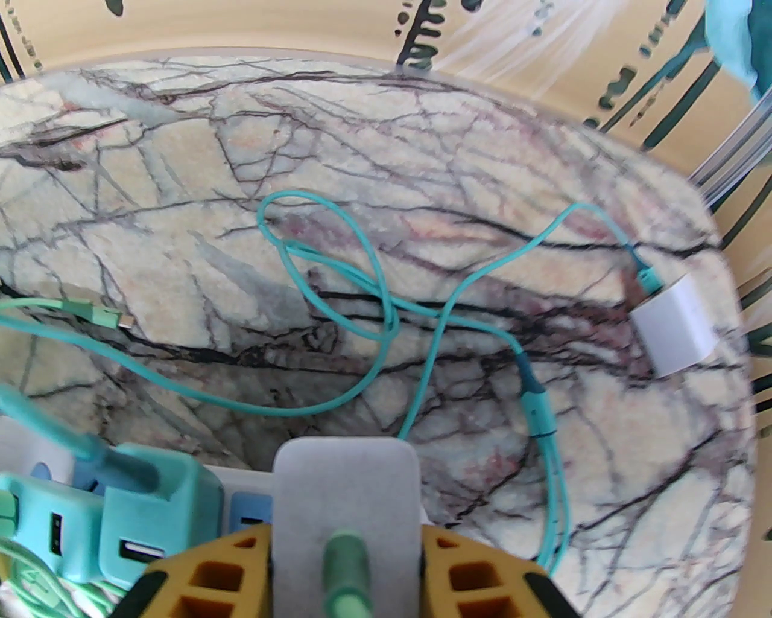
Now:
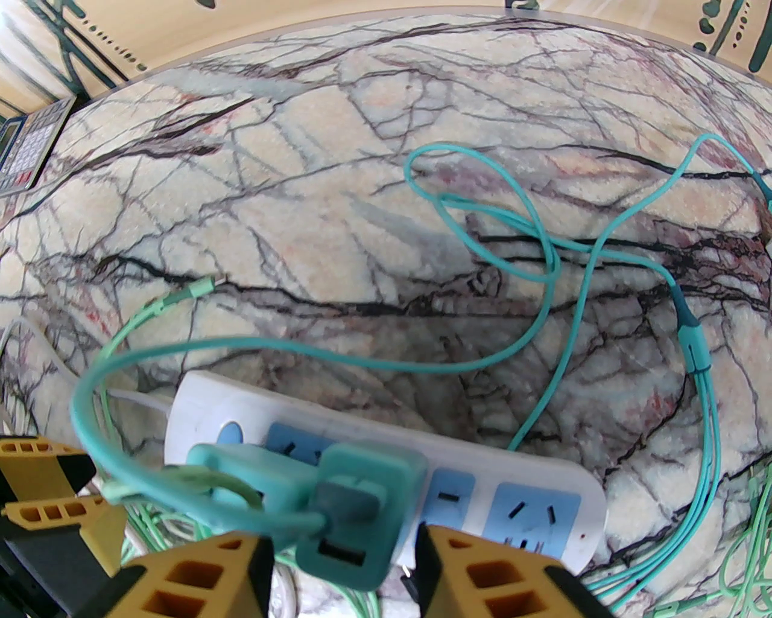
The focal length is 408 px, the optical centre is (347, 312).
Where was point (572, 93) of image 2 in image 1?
[441, 157]
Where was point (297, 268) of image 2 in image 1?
[135, 305]
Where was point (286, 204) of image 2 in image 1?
[134, 236]
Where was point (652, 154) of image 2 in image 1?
[514, 222]
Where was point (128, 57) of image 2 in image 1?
[29, 50]
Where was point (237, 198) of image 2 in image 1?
[89, 222]
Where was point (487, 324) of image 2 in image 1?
[319, 380]
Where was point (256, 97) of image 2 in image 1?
[128, 118]
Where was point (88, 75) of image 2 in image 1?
out of view
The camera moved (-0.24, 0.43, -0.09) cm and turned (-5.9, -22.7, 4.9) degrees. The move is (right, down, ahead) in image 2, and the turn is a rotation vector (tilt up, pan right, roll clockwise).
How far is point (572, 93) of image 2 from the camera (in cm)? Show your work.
In image 1: (441, 157)
Lens distortion: too large to triangulate
Depth by eye ≈ 18.9 cm
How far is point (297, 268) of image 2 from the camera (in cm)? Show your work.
In image 1: (135, 305)
Lens distortion: too large to triangulate
Depth by eye ≈ 20.5 cm
